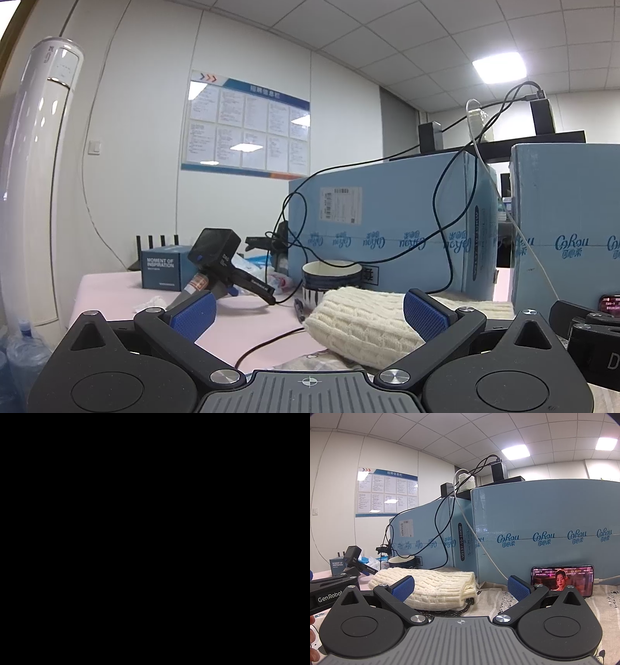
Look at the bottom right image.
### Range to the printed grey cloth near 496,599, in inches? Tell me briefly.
About 11.4 in.

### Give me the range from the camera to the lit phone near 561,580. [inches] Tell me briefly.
Estimated at 10.2 in.

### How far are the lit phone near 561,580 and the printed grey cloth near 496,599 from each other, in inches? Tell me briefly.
~6.3 in

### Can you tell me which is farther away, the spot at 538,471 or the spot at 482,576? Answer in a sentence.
The spot at 538,471 is deeper.

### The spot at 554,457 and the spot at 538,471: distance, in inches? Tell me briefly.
Looks like 26.3 in.

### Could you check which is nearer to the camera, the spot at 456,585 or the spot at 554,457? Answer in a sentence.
It's the spot at 456,585.

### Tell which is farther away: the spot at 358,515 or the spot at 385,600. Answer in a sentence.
The spot at 358,515 is the more distant one.

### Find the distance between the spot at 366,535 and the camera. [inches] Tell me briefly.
Maybe 72.8 in.

